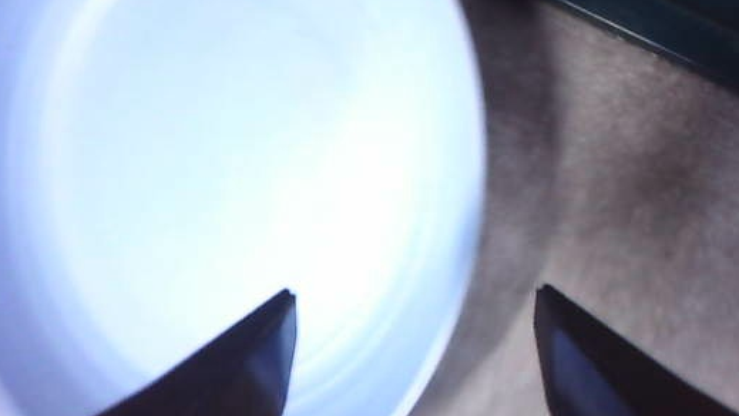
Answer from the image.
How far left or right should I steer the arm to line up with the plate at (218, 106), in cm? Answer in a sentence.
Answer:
The TCP must translate sideways to align with the plate at (218, 106), by 6.4 centimetres to the left.
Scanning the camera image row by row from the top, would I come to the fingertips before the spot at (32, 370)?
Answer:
Yes.
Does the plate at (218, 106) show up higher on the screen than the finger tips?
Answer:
Yes.
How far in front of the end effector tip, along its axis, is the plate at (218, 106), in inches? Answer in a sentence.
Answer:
Counting only the direction the gripper points, the plate at (218, 106) is ahead of the jaw tips by 3.7 inches.
